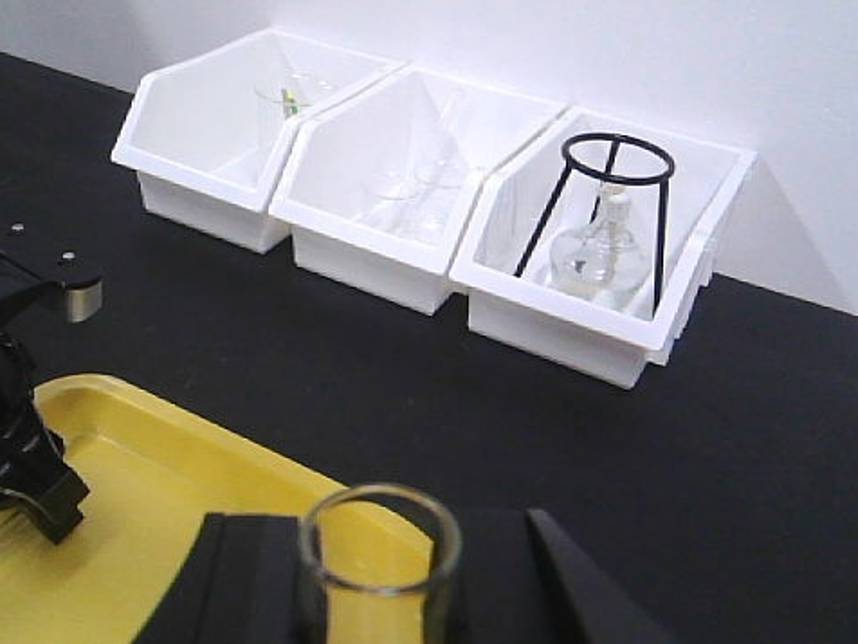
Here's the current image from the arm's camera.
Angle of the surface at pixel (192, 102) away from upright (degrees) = 4
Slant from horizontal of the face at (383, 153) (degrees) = 83
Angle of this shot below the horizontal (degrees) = 34
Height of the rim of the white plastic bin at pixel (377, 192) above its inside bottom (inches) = 4.0
